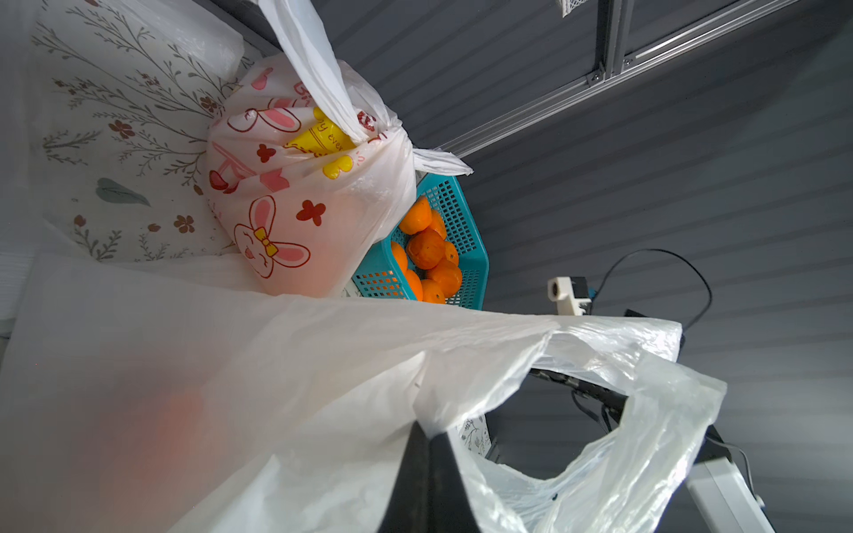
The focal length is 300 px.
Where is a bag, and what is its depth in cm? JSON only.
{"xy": [315, 160], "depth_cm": 28.0}
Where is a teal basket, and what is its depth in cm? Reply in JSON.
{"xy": [380, 280], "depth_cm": 39.1}
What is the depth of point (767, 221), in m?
0.540
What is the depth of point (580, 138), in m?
0.689
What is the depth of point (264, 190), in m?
0.270
